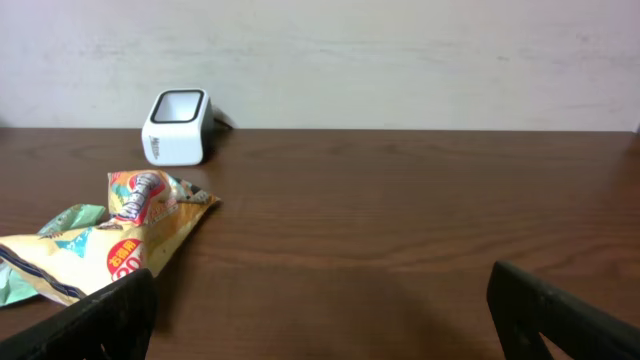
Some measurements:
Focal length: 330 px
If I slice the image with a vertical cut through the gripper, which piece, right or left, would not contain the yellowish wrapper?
right
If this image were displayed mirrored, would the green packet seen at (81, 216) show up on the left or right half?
right
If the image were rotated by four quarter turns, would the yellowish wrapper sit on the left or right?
left
